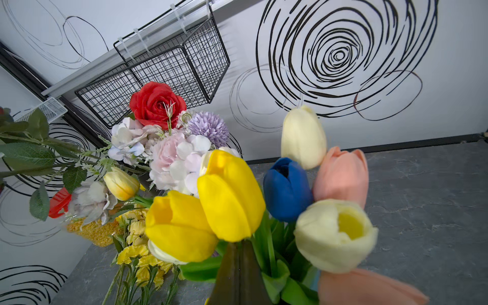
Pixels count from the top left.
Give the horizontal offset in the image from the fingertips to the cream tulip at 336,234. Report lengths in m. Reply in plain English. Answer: The lateral offset of the cream tulip at 336,234 from the gripper fingertips is 0.042 m to the right.
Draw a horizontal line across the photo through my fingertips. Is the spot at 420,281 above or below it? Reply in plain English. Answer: The spot at 420,281 appears below the fingertips in the photo.
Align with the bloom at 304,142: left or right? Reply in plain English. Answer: Aligning the TCP with the bloom at 304,142 requires a shift to the right.
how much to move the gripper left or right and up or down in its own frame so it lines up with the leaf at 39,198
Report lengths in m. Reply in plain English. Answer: Aligning the claw with the leaf at 39,198 in the gripper frame takes 0.251 m to the left and 0.056 m down.
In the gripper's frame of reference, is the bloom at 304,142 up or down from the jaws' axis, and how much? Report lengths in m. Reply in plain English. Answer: The up/down move of the end effector in its own frame that lines it up with the bloom at 304,142 is 0.041 m up.
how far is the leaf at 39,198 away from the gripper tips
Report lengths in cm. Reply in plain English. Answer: The gap from the gripper tips to the leaf at 39,198 is around 27.6 cm.
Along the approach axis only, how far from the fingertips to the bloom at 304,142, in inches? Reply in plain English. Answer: Along where the gripper points, the separation between its tips and the bloom at 304,142 is 1.8 in.
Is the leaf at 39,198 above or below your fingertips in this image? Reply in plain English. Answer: In the image, the leaf at 39,198 is above the fingertips.
